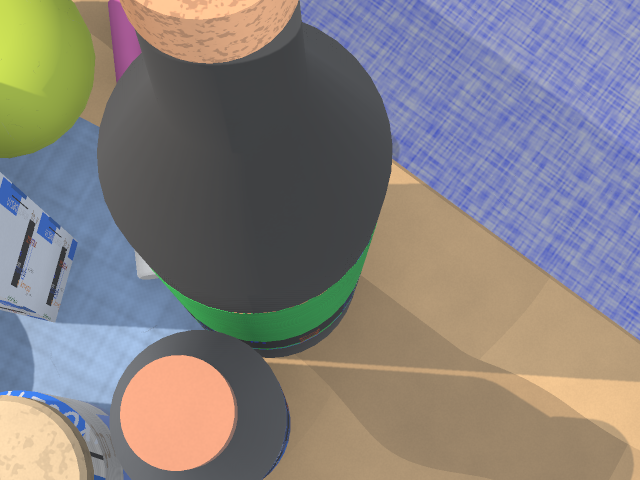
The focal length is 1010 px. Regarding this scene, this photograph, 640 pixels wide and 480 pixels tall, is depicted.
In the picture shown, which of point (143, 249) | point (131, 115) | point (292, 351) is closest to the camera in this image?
point (131, 115)

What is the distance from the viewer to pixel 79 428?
1.134 feet

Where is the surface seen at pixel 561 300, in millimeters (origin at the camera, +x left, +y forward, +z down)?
(-105, 442, 26)

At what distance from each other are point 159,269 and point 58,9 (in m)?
0.19

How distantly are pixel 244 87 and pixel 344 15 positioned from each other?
3.497 feet

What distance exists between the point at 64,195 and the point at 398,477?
0.624 ft

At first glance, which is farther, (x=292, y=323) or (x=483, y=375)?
(x=483, y=375)

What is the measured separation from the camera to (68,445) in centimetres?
32.8

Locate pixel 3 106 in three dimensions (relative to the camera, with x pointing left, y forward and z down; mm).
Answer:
(122, 391, -51)

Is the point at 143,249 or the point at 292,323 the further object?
the point at 292,323

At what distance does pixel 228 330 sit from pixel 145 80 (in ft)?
0.47

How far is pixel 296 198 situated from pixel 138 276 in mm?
221

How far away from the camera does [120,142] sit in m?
0.24

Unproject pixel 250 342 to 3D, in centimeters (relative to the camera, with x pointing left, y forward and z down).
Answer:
(2.5, 37.1, 3.8)

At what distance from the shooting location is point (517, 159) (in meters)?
1.18

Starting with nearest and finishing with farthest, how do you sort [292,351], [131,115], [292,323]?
[131,115], [292,323], [292,351]

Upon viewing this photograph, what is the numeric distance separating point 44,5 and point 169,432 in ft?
0.68

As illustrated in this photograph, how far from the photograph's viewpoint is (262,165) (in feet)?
0.70

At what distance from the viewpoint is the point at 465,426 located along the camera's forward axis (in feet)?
1.41

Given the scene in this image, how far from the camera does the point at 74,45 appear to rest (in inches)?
15.95

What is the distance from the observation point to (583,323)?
1.445 ft

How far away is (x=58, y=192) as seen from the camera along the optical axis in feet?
1.47
